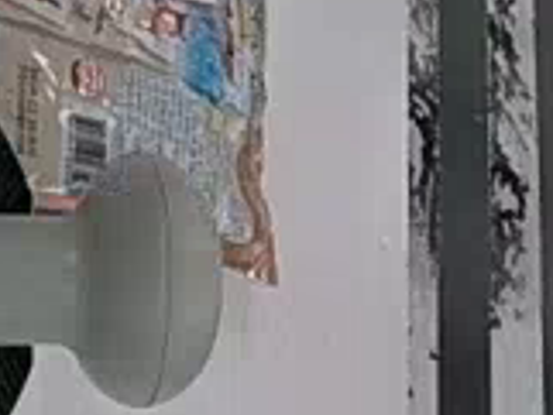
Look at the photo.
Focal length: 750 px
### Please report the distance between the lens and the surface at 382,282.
Around 52cm.

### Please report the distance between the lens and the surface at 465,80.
Around 238cm.

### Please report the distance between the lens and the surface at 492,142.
Around 247cm.

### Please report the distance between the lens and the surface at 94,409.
Around 33cm.

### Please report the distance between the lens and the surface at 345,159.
Around 51cm.

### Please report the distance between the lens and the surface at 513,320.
Around 243cm.

